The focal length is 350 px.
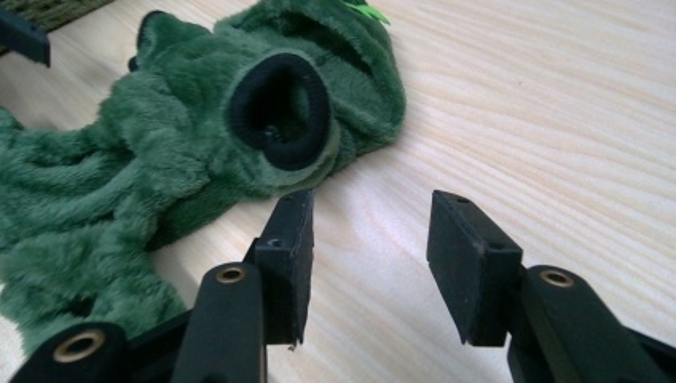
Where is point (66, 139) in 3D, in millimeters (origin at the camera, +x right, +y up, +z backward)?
(-134, 26, -170)

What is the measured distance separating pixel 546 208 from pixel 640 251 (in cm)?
4.1

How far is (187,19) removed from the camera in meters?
0.291

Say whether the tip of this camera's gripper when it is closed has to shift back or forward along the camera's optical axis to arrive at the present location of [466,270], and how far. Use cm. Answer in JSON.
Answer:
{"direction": "back", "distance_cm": 3.5}

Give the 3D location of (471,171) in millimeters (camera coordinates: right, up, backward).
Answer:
(71, 11, -185)

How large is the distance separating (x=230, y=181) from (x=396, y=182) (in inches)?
3.35

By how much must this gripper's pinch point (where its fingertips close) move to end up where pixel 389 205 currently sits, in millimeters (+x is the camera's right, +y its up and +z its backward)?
(18, -1, -66)

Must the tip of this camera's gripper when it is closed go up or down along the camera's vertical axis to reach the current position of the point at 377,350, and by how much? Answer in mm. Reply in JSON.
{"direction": "down", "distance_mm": 59}

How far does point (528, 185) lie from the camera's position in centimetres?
17.8

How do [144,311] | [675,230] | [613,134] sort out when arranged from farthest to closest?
[613,134] > [675,230] > [144,311]

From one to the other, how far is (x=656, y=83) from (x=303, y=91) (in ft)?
0.712

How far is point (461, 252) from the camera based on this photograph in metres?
0.080

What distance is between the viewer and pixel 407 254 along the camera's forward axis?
0.163 metres

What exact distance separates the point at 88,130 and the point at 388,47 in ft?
0.570

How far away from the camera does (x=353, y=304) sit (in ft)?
0.504

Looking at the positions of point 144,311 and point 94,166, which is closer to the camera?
point 144,311

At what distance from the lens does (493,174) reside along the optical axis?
183 mm

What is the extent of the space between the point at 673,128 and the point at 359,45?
0.178 metres

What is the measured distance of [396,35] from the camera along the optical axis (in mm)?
255

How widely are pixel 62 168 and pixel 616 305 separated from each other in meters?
0.254

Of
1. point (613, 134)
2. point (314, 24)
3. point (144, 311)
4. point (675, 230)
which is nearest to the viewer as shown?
point (144, 311)

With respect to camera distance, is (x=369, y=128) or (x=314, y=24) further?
(x=314, y=24)

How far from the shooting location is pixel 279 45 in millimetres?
236

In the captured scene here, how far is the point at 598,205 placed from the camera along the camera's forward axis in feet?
0.552

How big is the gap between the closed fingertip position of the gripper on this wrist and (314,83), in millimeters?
56

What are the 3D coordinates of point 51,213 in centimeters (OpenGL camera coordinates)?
(-12.3, -0.9, -14.8)

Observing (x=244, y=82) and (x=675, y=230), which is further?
(x=675, y=230)
